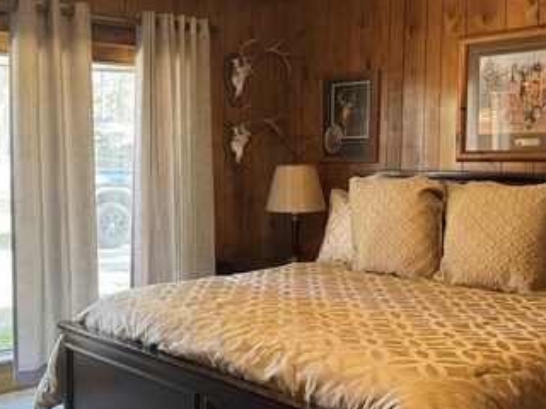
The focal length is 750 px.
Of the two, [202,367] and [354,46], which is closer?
[202,367]

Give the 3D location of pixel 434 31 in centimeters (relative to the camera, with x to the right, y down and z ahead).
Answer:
(87, -94, 424)

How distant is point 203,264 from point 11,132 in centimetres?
143

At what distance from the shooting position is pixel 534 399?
2.07m

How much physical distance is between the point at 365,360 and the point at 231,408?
1.56 ft

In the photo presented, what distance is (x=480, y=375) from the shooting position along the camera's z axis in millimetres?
2050

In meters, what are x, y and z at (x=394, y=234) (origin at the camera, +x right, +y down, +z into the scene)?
(0.56, 0.14, 3.57)

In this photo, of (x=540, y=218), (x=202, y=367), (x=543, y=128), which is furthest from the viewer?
(x=543, y=128)

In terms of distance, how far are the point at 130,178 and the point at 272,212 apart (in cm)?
96

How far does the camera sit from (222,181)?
4.87 meters

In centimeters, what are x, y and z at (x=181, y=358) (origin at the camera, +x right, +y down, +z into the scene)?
(-31, 53, 253)

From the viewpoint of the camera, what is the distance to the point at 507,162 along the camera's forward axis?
3.95 m

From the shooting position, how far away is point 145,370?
2638 mm

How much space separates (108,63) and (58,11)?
1.59 feet

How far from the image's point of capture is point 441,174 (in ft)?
13.6

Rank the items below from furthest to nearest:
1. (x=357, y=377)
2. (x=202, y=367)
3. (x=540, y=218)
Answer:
(x=540, y=218)
(x=202, y=367)
(x=357, y=377)

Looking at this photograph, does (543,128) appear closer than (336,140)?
Yes

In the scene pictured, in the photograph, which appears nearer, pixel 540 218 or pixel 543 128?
pixel 540 218

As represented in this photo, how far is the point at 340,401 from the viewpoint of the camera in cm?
206

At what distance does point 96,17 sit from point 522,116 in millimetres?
2294

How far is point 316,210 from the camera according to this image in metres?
4.57

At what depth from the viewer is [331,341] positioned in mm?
2313

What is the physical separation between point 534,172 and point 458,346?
6.01 ft
